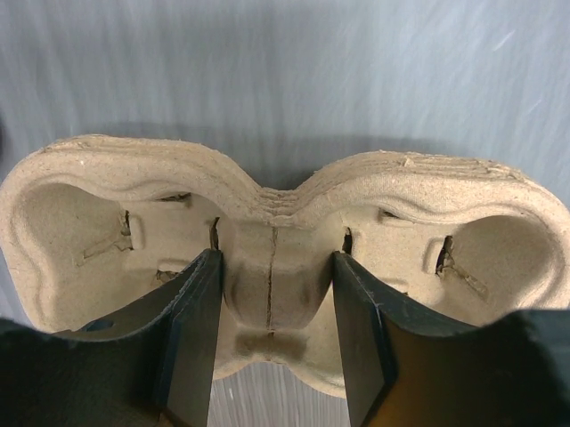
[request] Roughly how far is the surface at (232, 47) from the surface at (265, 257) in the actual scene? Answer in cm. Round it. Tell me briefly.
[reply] I'd say 10 cm.
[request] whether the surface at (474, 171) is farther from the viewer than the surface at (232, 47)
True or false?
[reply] False
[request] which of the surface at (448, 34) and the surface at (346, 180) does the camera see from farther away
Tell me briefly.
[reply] The surface at (448, 34), it's more distant.
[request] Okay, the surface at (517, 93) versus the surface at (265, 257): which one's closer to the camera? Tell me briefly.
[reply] Closer: the surface at (265, 257)
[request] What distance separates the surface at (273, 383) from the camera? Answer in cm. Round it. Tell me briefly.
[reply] The camera is 25 cm from the surface at (273, 383).
